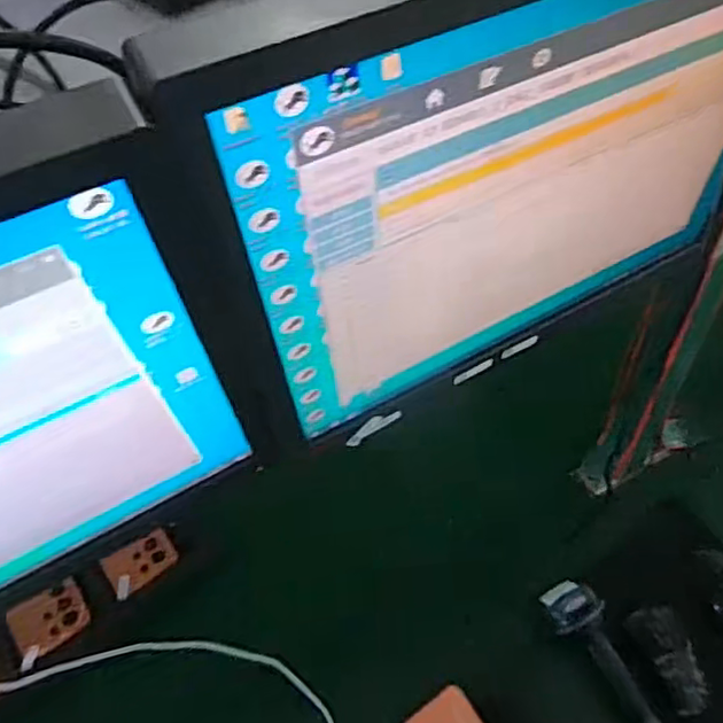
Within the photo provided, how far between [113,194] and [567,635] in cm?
67.9

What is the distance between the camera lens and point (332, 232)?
31.2cm

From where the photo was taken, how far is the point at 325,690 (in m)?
0.835

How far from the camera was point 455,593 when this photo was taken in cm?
80.0

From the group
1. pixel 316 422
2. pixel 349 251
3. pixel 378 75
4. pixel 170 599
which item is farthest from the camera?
pixel 170 599

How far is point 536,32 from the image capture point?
0.265 metres

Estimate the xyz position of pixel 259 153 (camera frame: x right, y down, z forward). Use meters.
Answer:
(-0.036, -0.077, 0.258)

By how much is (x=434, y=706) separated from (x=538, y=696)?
11.2cm

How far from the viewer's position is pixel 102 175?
22.7cm

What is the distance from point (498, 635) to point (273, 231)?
2.043 ft

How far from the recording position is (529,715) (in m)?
0.737

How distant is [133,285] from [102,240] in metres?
0.030

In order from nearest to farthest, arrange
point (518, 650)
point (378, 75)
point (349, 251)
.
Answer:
point (378, 75)
point (349, 251)
point (518, 650)

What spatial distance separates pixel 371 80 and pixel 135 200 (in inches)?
3.66

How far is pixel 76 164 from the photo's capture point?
0.221m

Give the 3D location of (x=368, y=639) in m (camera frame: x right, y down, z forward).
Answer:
(0.013, 0.317, 0.837)

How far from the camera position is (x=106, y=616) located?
0.890m

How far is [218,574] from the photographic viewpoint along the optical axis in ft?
2.985

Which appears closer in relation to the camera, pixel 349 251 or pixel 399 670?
pixel 349 251

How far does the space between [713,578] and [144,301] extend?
73.4 cm

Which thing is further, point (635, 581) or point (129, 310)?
point (635, 581)

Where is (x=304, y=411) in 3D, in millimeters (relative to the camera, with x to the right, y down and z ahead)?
(-32, 28, 428)
